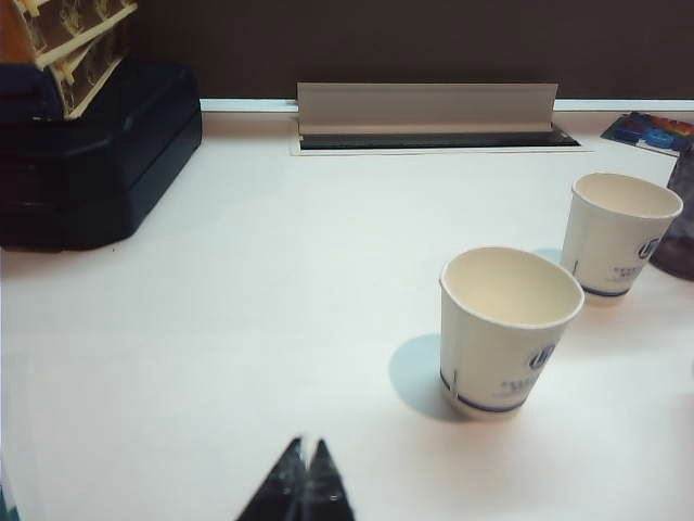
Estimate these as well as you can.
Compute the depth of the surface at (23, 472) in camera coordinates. Roughly 25.9cm
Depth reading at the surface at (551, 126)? Roughly 72.4cm
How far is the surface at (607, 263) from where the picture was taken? Roughly 36.3cm
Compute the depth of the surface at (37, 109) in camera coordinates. Roughly 40.3cm
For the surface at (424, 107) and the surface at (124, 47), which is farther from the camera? The surface at (424, 107)
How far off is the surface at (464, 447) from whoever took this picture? Roughly 28.1cm
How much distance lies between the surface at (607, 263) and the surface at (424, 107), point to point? Roughly 40.7cm
